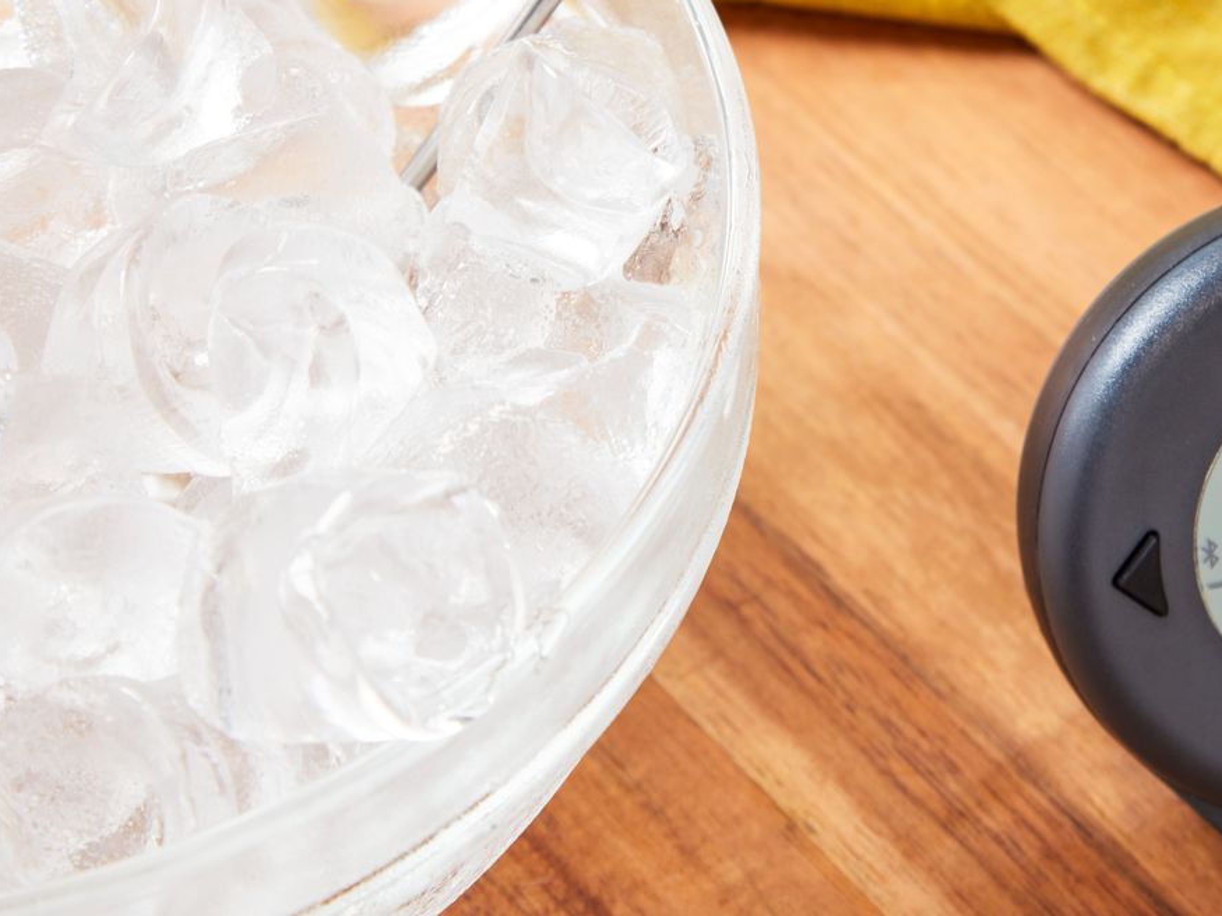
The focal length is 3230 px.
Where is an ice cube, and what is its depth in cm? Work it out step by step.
Pixel: (247, 334)
Edge pixels: (63, 296), (428, 367)
Size in the image = √((428 - 63)² + (367 - 296)²) = 372 px
Physical size ≈ 3.7 cm
Depth = focal length · physical size / size in the image = 3230 · 3.7 / 372 = 32.1 cm
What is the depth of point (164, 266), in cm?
31.9
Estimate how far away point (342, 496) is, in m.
0.300
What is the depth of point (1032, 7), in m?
0.444
